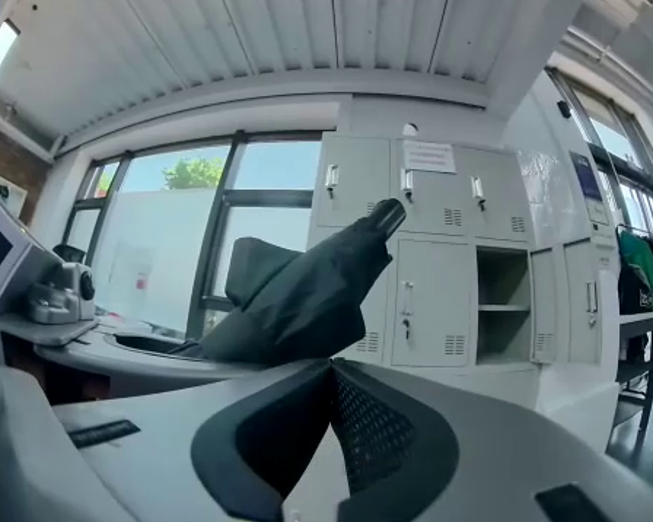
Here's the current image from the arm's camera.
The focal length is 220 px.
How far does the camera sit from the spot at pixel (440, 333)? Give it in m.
0.638 m
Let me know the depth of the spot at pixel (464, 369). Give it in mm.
604 mm
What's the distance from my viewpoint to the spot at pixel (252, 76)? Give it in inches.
56.4 in
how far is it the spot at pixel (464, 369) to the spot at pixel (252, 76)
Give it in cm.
231.0 cm
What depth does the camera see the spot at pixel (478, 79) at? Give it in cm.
119.1 cm
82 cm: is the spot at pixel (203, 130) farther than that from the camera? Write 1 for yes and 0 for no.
1
